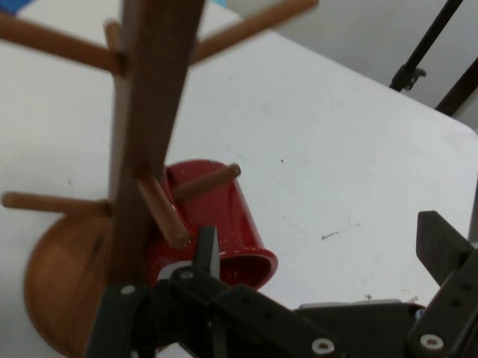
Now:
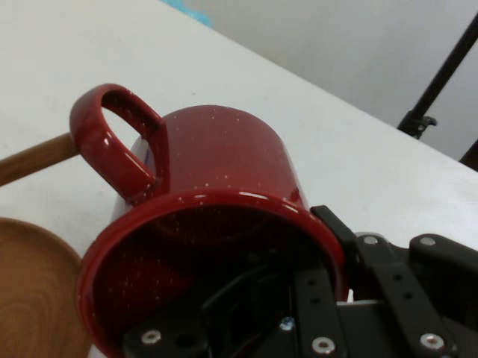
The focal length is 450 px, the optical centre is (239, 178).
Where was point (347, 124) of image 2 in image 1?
[355, 90]
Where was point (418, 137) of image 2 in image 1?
[410, 88]
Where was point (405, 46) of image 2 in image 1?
out of view
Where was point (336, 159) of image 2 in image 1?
[349, 124]
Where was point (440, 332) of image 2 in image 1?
on the gripper
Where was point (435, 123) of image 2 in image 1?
[424, 74]
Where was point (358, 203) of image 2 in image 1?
[368, 159]
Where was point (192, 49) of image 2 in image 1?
hidden
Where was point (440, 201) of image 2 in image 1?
[431, 151]
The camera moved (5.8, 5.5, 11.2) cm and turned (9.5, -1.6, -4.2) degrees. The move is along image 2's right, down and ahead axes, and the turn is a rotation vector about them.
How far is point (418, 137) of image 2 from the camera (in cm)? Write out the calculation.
Same point in image 1: (410, 88)
Lens distortion: small
Without the rotation = (410, 88) rotated by (-9.5, 1.6, 4.2) degrees = (425, 176)
Disparity in y = 176 − 137 = 39 px
Pixels from centre = 176 − 178 = -2 px
Depth = (focal length × move down − pixels from centre × move ahead) ÷ disparity = (450 × 5.5 − (-2) × 11.2) ÷ 39 = (2475 − (-22.4)) ÷ 39 = 2497.4 ÷ 39 = 64.0 cm
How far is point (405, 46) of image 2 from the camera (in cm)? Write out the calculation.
Same point in image 1: out of view, so can't triangulate
Depth by eye ≈ 82.5 cm
